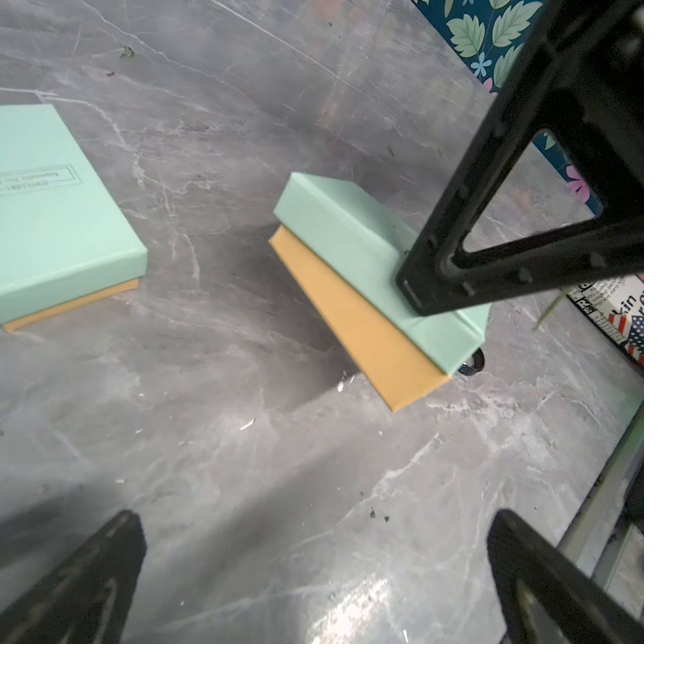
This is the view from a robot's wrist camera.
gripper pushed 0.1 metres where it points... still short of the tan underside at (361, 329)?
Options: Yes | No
No
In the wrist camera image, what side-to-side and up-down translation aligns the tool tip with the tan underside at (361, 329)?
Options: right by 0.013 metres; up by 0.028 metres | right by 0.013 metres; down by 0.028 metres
right by 0.013 metres; up by 0.028 metres
